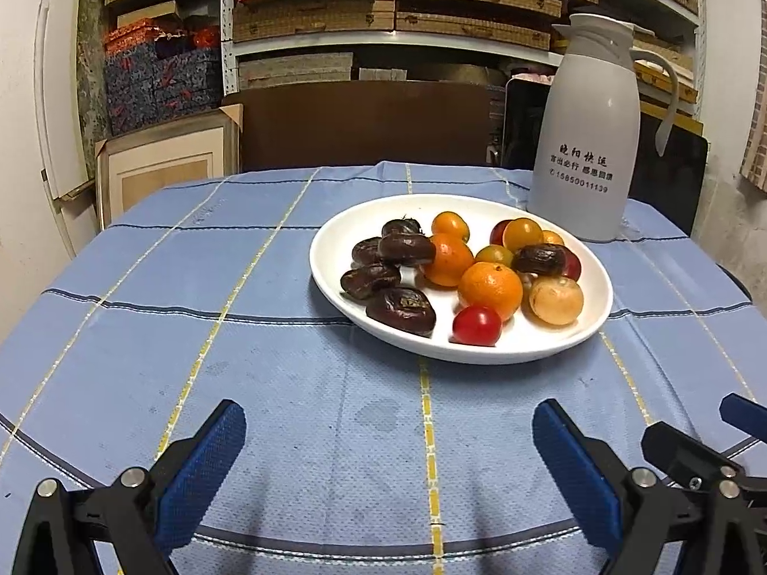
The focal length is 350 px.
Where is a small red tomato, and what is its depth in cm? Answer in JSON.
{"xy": [477, 325], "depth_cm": 21.6}
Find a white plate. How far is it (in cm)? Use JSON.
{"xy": [480, 216], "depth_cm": 38.1}
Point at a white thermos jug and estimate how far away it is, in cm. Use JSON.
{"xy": [589, 133], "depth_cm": 32.9}
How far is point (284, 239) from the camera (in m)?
0.37
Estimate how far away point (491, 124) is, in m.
1.05
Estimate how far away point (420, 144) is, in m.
1.07
